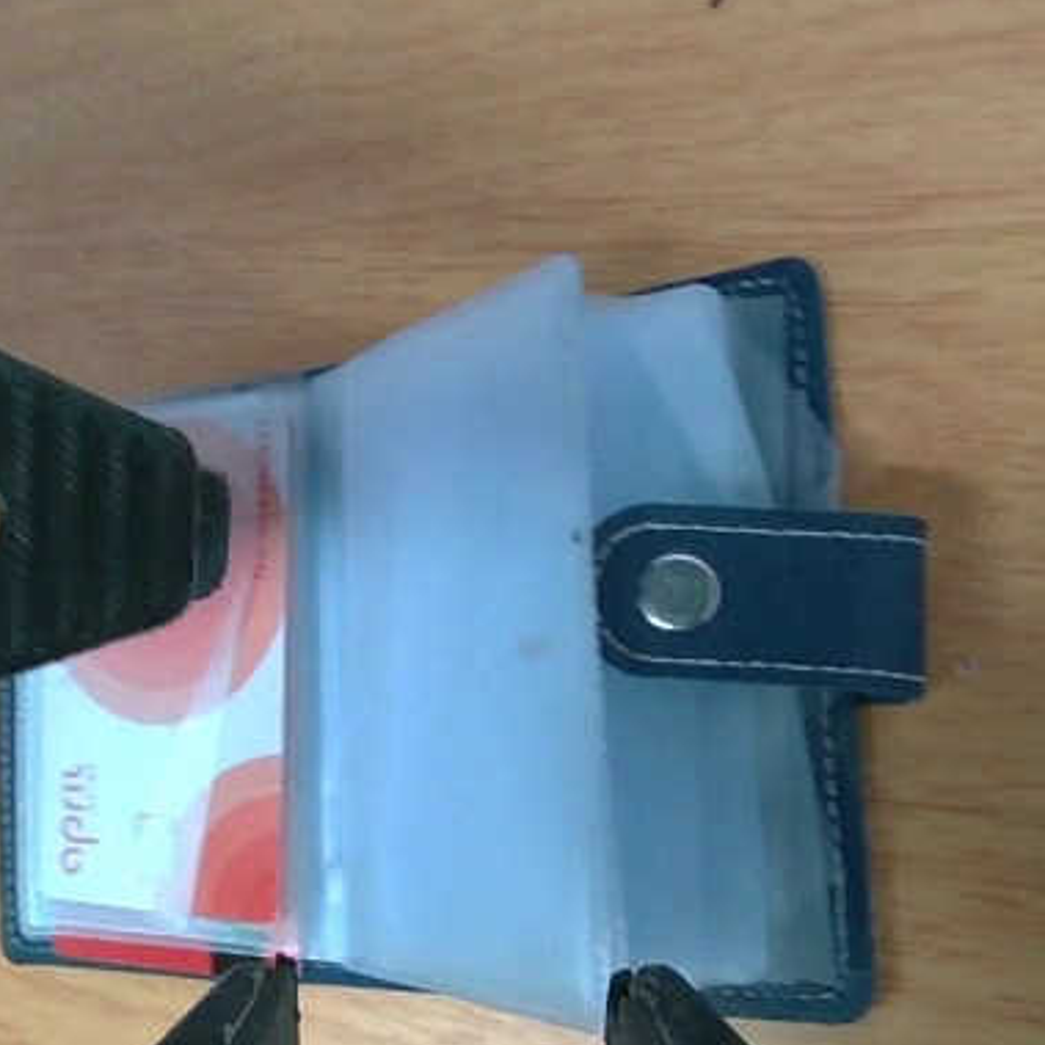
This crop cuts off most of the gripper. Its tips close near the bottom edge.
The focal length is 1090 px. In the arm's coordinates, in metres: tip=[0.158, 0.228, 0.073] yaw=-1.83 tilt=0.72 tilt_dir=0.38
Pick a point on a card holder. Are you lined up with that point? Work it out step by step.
Card holder: pixel (596, 621)
Spot straight below the gripper: (598, 956)
Error right in the image ≈ 0.001 m
Error up in the image ≈ 0.041 m
Image right, in the arm's axes = (cos(yaw), sin(yaw)) = (cos(-1.83), sin(-1.83)) = (-0.256, -0.967)
Image up, in the arm's axes = (-sin(yaw), cos(yaw)) = (0.967, -0.256)
Move = error right × image right + error up × image up = 0.001 × (-0.256, -0.967) + 0.041 × (0.967, -0.256) = (0.039, -0.011) m
Goal = tip + move = (0.158, 0.228) + (0.039, -0.011) = (0.197, 0.217) m
Length of the move = √(0.039² + (-0.011)²) = 0.041 m
Lined up (within 0.02 m)? 0.041 ≥ 0.02, so no
